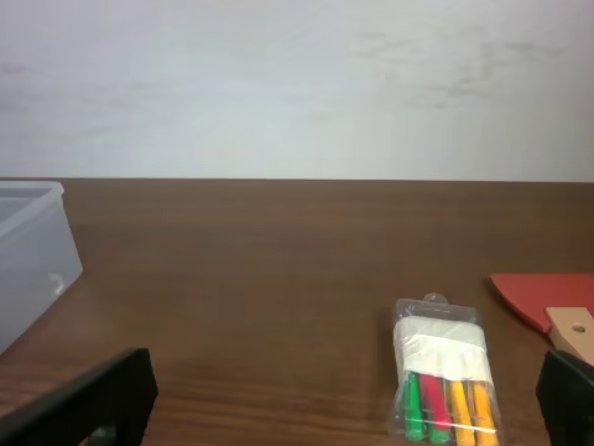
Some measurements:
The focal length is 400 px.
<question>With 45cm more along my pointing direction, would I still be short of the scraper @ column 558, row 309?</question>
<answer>no</answer>
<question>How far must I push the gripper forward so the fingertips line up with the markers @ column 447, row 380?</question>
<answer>12.1cm.</answer>
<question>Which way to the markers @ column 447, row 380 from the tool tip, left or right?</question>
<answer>The answer is right.</answer>
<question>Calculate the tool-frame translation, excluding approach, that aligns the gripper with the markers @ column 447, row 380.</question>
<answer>Move 6.7cm right and 13.0cm down.</answer>
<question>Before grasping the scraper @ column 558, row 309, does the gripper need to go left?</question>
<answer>no</answer>
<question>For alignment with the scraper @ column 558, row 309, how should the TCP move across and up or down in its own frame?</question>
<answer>The gripper should go 18.1cm right and 13.5cm down.</answer>
